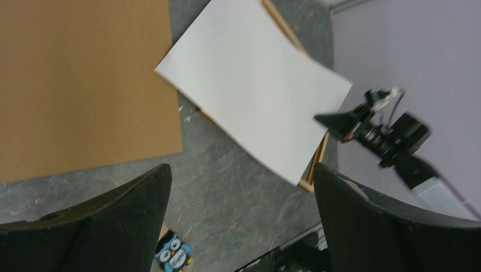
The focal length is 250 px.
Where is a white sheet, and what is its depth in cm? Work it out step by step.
Location: (259, 87)
Endpoints: (192, 24), (322, 137)
Apparent size = √((322 − 192)² + (137 − 24)²) = 172 px
Actual size ≈ 38.4 cm
Distance from the camera = focal length × actual size / apparent size = 250 × 38.4 / 172 = 55.8 cm
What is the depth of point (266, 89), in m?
0.58
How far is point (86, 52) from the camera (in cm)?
33.9
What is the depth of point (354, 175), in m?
0.85
